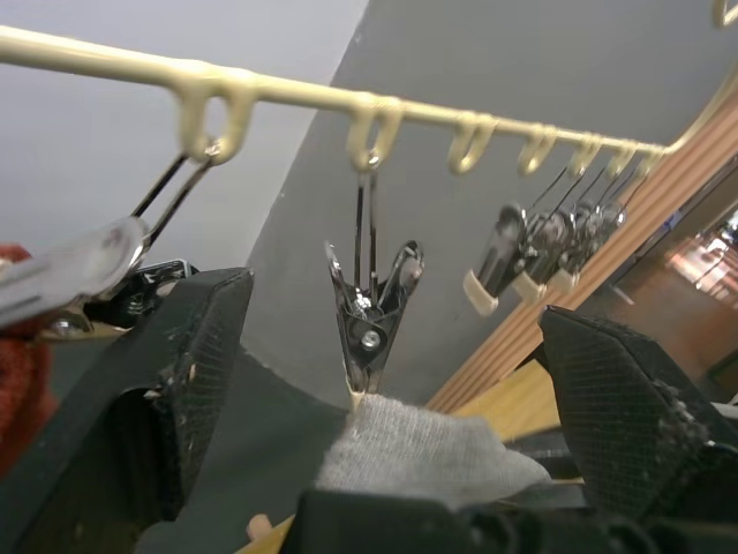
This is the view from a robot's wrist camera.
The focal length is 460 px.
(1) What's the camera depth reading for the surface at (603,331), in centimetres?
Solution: 8.7
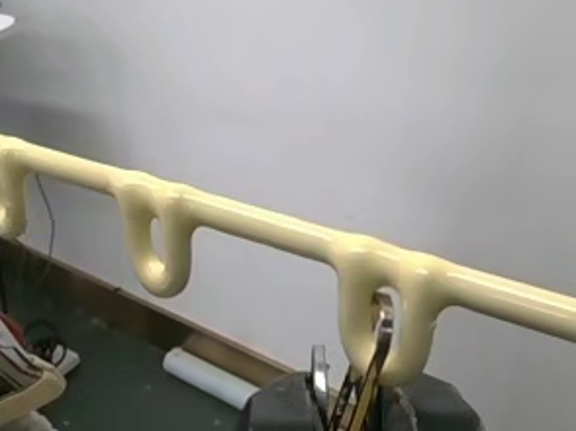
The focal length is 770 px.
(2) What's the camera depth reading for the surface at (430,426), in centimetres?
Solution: 7.9
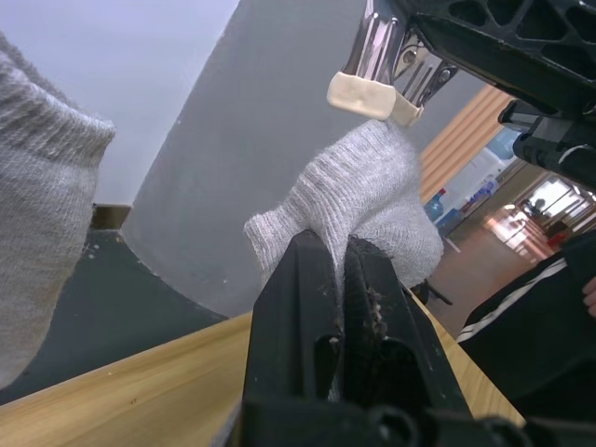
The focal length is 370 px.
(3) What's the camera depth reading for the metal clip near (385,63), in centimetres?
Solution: 10.4
